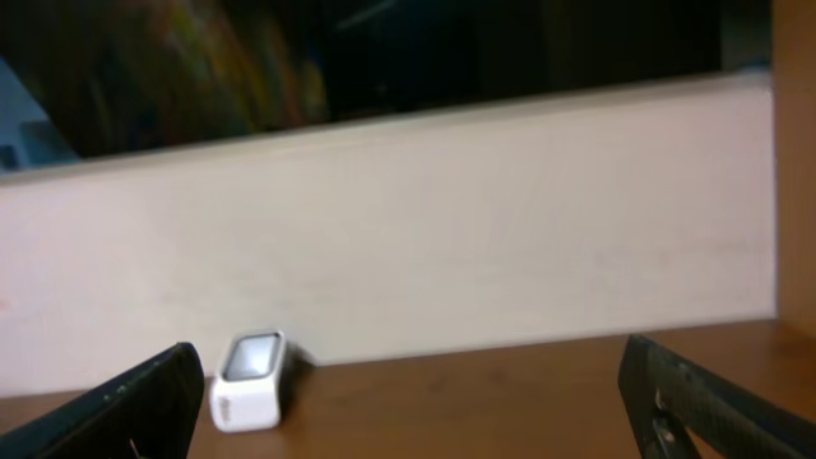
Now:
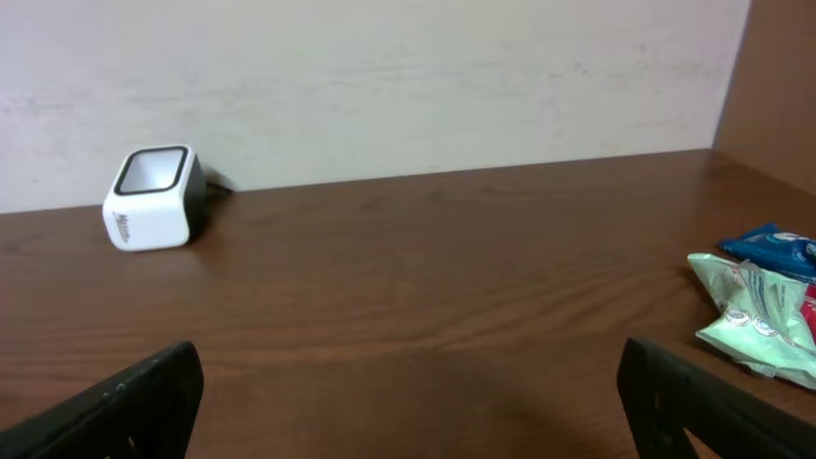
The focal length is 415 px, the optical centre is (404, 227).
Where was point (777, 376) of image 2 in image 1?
out of view
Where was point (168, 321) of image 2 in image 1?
out of view
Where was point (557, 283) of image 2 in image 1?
out of view
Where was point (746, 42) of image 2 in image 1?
[782, 224]
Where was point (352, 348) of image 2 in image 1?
out of view
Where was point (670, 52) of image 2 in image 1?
[708, 235]
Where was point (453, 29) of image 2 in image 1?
[504, 228]
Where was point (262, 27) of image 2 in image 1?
[347, 234]
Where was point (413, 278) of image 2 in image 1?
out of view
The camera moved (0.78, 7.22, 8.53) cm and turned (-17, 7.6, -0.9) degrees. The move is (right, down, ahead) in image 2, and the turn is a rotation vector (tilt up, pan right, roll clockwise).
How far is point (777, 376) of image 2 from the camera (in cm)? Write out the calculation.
In image 1: out of view, so can't triangulate
Depth ≈ 28.1 cm
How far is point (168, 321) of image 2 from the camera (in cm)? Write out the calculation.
In image 1: out of view, so can't triangulate
Depth ≈ 36.8 cm
